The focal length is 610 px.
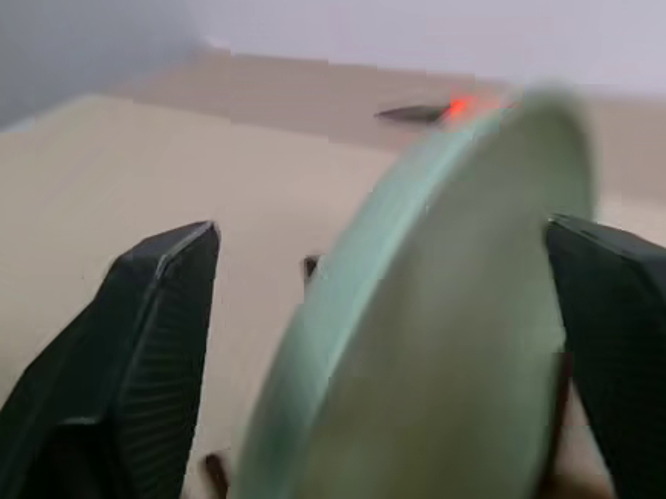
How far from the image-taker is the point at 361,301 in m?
0.09

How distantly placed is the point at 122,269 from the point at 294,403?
32mm

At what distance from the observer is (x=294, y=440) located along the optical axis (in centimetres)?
8.7

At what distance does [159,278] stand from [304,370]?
0.091ft

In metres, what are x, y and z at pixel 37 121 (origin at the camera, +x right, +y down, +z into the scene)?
(-0.386, -0.167, 0.765)

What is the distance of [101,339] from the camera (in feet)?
0.21

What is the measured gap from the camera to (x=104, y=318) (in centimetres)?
6.7

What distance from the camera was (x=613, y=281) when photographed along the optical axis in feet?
0.26

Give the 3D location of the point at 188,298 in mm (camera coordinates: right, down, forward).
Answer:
(-19, 6, 81)

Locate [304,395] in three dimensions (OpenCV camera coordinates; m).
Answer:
(-0.004, 0.021, 0.088)

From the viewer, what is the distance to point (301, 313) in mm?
97

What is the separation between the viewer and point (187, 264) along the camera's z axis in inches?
3.20

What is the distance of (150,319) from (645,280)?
5.8cm

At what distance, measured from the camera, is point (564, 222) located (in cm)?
9.6

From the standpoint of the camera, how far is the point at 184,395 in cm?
7.6
